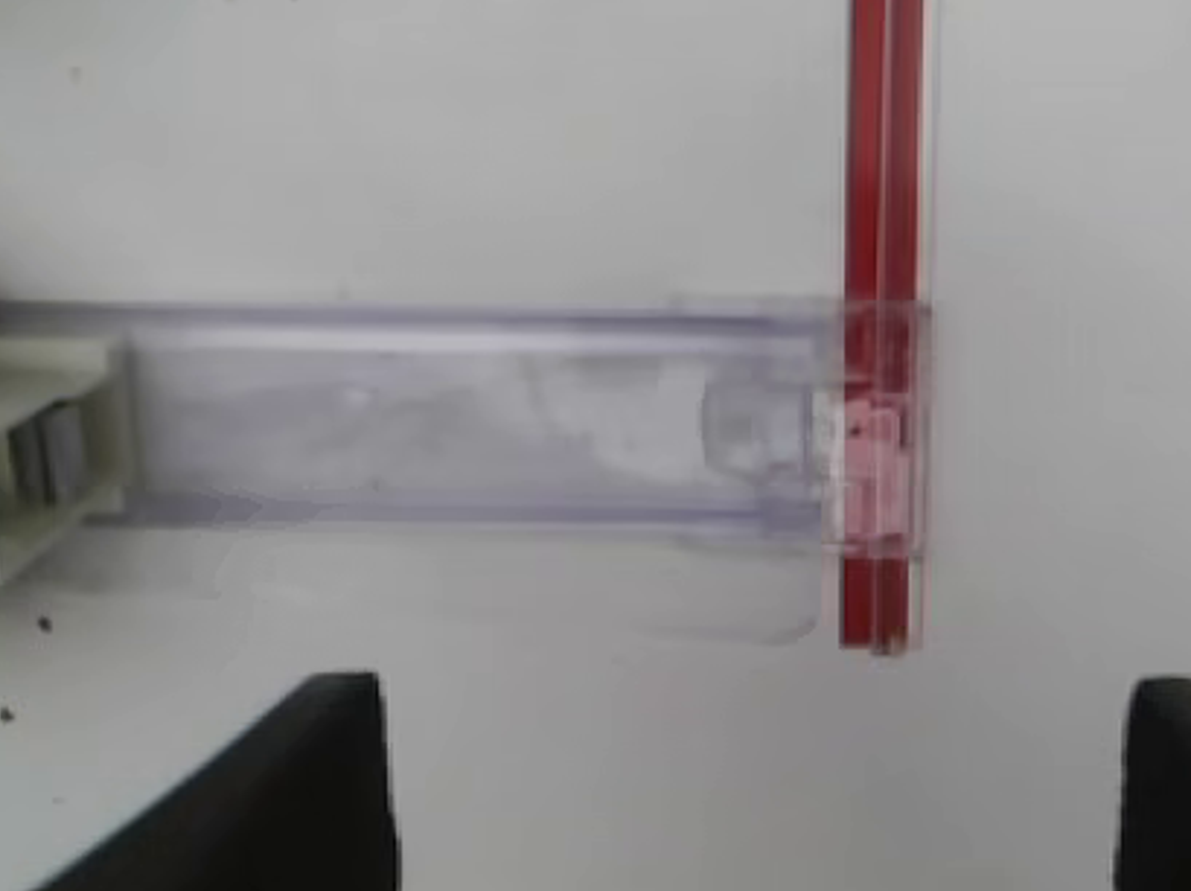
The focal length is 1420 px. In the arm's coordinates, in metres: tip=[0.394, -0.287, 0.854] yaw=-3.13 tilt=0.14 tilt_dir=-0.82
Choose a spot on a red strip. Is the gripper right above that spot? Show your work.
Red strip: at (889, 214)
Going straight down, the gripper lands at: (814, 449)
Error right in the image ≈ 0.009 m
Error up in the image ≈ 0.035 m
Image right, in the arm's axes = (cos(yaw), sin(yaw)) = (cos(-3.13), sin(-3.13)) = (-1.000, -0.012)
Image up, in the arm's axes = (-sin(yaw), cos(yaw)) = (0.012, -1.000)
Move = error right × image right + error up × image up = 0.009 × (-1.000, -0.012) + 0.035 × (0.012, -1.000) = (-0.009, -0.035) m
Target = tip + move = (0.394, -0.287) + (-0.009, -0.035) = (0.385, -0.322) m
Length of the move = √((-0.009)² + (-0.035)²) = 0.036 m
Lined up (within 0.02 m)? 0.036 ≥ 0.02, so no
